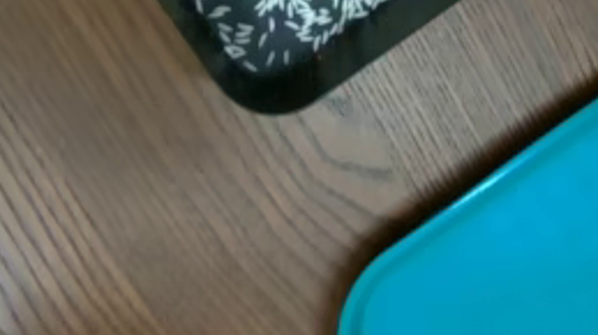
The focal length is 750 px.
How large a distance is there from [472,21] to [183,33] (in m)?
0.127

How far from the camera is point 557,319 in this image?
1.198 feet

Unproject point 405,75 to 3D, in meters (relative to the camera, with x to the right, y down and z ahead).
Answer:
(0.047, -0.041, 0.328)

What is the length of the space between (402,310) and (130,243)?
126 millimetres

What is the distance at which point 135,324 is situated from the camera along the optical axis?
335 mm

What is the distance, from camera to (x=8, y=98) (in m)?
0.305

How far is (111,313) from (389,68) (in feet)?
0.521

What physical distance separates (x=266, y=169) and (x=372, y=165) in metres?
0.047

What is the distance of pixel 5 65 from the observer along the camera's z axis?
30.2 centimetres

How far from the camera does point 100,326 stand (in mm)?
332

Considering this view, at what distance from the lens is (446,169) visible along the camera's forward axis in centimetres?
34.1

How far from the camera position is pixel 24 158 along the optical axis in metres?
0.312

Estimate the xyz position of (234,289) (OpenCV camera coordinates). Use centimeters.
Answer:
(-2.8, 5.2, 33.8)

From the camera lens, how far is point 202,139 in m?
0.321

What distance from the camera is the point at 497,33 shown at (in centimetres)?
33.0

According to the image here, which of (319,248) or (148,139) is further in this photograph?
(319,248)

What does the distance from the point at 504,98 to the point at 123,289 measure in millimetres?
187

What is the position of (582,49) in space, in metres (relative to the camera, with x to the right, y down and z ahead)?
(0.131, -0.054, 0.338)
